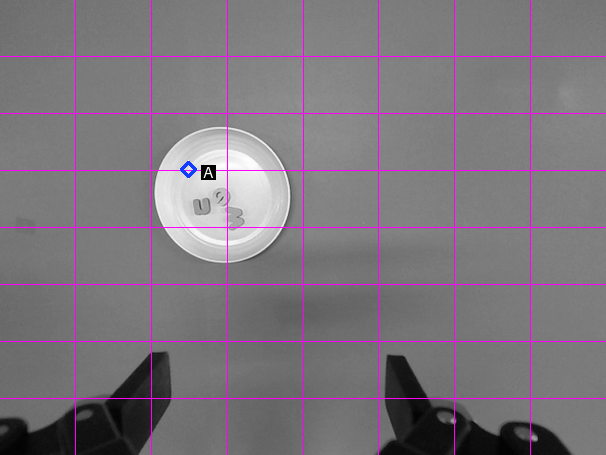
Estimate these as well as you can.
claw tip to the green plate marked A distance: 45 centimeters.
